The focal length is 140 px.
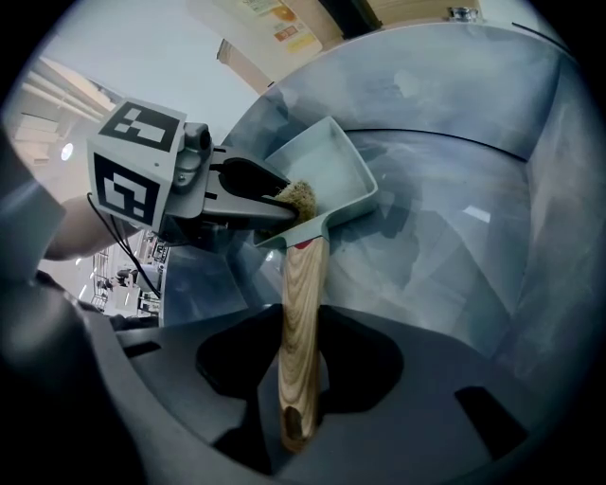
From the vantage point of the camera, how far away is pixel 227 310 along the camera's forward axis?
6.65 inches

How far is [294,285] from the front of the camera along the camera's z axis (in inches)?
4.51

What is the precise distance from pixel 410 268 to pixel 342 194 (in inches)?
4.48

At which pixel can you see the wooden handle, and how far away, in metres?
(303, 283), 0.111 metres

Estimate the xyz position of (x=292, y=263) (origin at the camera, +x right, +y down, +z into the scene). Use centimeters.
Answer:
(-1.0, 2.3, 12.3)

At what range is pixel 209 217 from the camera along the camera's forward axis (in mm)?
109

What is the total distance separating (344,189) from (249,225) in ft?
0.400

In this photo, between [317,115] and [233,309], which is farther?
[317,115]

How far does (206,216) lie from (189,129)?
0.263ft

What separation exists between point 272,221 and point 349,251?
0.282 ft

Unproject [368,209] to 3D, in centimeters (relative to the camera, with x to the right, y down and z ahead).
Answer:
(6.7, -2.9, 13.9)

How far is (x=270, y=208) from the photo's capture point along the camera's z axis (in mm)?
140

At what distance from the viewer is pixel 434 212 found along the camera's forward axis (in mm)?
106

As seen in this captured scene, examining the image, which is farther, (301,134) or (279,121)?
(279,121)

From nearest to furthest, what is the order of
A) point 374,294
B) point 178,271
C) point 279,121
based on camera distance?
point 374,294 → point 178,271 → point 279,121

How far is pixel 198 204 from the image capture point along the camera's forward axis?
9.6 centimetres

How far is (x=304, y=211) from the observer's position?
16.0 cm

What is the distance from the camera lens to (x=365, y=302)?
116mm
